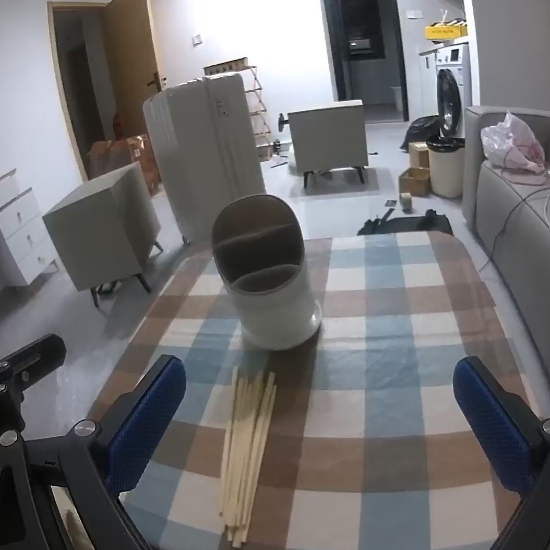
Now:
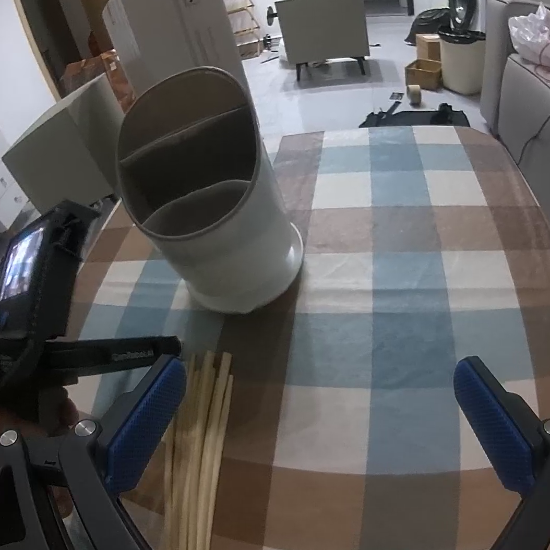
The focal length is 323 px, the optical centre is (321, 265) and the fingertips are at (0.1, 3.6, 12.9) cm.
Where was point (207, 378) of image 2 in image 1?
[258, 387]
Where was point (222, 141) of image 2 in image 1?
[278, 240]
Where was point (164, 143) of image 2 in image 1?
[242, 239]
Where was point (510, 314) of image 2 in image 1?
[454, 347]
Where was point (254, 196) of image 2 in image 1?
[300, 274]
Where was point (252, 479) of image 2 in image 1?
[289, 446]
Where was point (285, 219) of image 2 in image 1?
[311, 294]
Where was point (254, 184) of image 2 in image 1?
[301, 268]
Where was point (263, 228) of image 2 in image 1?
[301, 296]
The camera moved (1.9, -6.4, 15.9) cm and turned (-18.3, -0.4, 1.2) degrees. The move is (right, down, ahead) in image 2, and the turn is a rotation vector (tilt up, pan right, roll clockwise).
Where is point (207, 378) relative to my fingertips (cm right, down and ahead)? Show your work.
Match in image 1: (258, 387)
Lens distortion: large, but it mostly cancels out here
Corrected for the turn = (258, 387) rotated by (18.3, 0.4, -1.2) degrees = (266, 280)
Shift in y = 280 - 378 = -98 px
Pixels from centre = 280 - 265 = 15 px
Depth = (focal length × move down - pixels from centre × move ahead) / shift = (323 × (-6.4) - 15 × 15.9) / (-98) = (-2067.2 - 238.5) / (-98) = -2305.7 / (-98) = 23.5 cm
Right of the camera ≈ -9.2 cm
Down from the camera ≈ 9.0 cm
Offset = (right, down, depth) - fingertips = (-9.2, 9.0, 23.5) - (0.1, 3.6, 12.9) = (-9.3, 5.4, 10.6) cm
Between the fingers? no
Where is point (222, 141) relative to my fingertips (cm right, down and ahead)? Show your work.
Match in image 1: (278, 240)
Lens distortion: too large to triangulate
Depth ≈ 21.1 cm
Right of the camera ≈ -7.1 cm
Down from the camera ≈ -8.9 cm
Offset = (right, down, depth) - fingertips = (-7.1, -8.9, 21.1) - (0.1, 3.6, 12.9) = (-7.2, -12.5, 8.2) cm
Between the fingers? no
